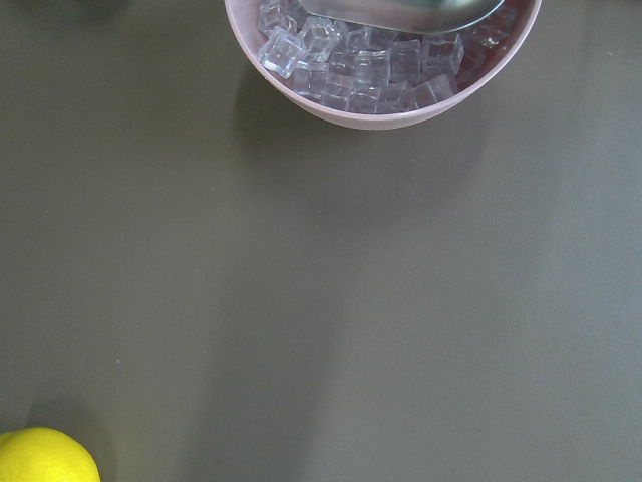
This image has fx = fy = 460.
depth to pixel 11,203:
39.3 cm
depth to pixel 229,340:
36.3 cm
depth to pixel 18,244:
38.8 cm
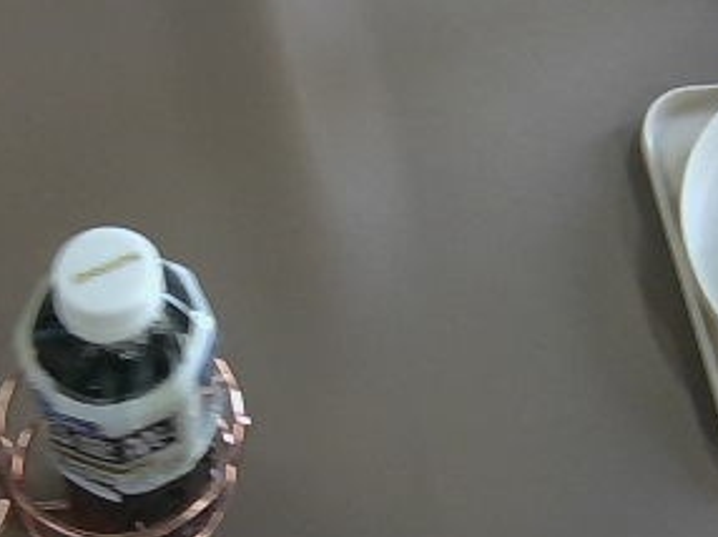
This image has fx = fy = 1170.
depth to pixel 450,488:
54.6 cm
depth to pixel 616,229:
62.0 cm
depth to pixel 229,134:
61.0 cm
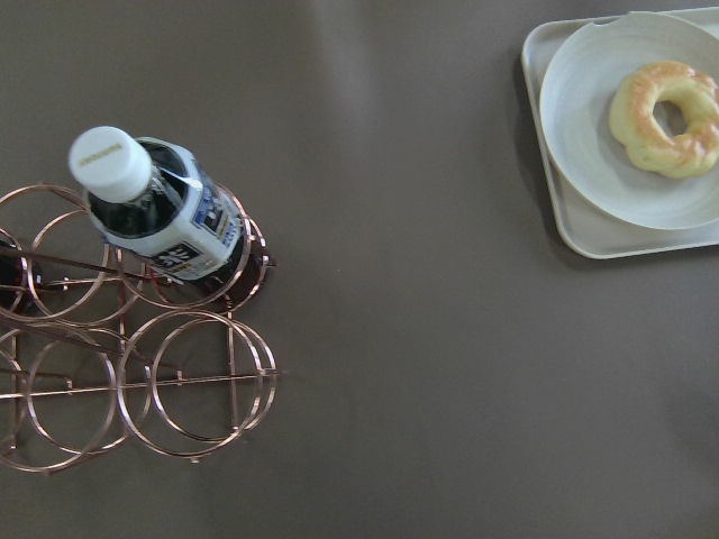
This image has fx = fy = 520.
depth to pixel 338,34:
47.4 cm
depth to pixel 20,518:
42.1 cm
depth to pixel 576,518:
39.8 cm
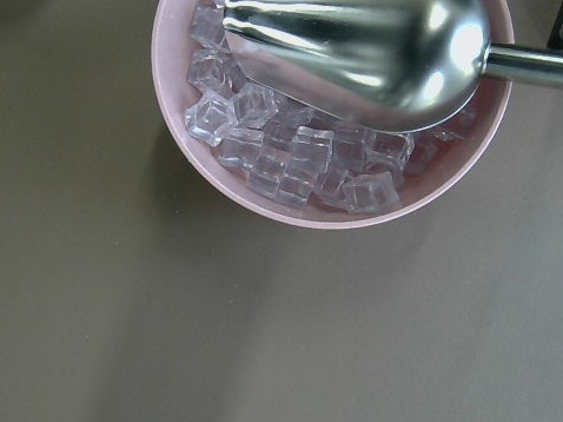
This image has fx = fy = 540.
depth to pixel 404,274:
38.1 cm
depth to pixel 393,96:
29.4 cm
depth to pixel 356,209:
32.3 cm
